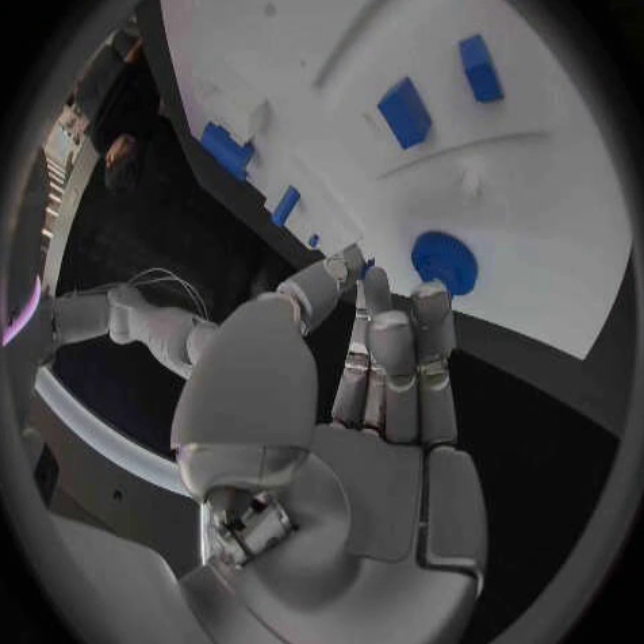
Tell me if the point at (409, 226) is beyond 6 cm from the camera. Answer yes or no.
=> yes
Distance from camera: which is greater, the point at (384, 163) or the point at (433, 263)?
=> The point at (433, 263) is further.
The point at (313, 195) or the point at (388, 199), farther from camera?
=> The point at (313, 195) is the farther one.
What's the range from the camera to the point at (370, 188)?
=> It's 13.4 cm away.
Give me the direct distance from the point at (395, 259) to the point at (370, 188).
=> roughly 8.2 cm
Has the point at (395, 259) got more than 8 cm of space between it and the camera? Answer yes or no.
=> yes
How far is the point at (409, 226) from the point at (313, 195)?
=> Looks like 10.0 cm.
